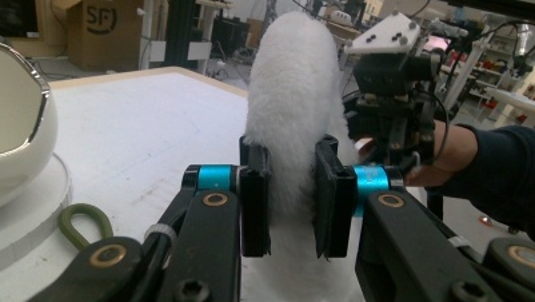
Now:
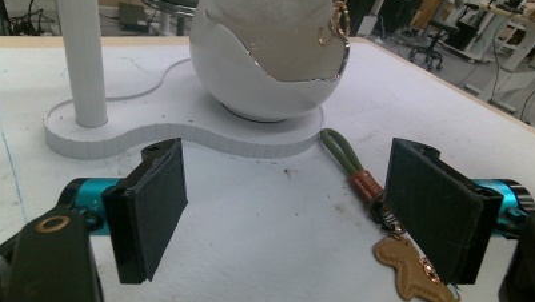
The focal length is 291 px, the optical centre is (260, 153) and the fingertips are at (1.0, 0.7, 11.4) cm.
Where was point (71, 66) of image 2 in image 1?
out of view
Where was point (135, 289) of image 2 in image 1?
out of view
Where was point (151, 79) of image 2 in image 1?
out of view
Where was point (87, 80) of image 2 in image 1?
out of view
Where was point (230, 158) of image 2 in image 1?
out of view
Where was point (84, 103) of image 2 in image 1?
out of view
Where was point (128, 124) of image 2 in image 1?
out of view
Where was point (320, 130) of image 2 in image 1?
[60, 210]
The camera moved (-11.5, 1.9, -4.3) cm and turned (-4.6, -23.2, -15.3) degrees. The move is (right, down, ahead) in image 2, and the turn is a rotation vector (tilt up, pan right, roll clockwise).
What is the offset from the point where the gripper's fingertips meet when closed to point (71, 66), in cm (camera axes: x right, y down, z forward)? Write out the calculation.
Match in image 1: out of view, so can't triangulate
Depth by eye ≈ 17.9 cm
Right of the camera ≈ -11.8 cm
Down from the camera ≈ -5.5 cm
From the fingertips = (right, down, depth) − fingertips = (-11.8, -5.5, 17.9) − (1.0, 0.7, 11.4) = (-12.8, -6.2, 6.5) cm
If I closed now, would that point be between the fingertips? no
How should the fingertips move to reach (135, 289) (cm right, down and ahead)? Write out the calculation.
Match in image 1: out of view, so can't triangulate
Depth by eye ≈ 14.4 cm
Right of the camera = (x − centre x) × depth ÷ focal length = (135 − 260) × 14.4 ÷ 291 = -6.2 cm
Down from the camera = (y − centre y) × depth ÷ focal length = (289 − 153) × 14.4 ÷ 291 = 6.7 cm
From the fingertips = (right, down, depth) − fingertips = (-6.2, 6.7, 14.4) − (1.0, 0.7, 11.4) = (-7.2, 6.0, 3.0) cm
If I closed now, would that point be between the fingertips? no
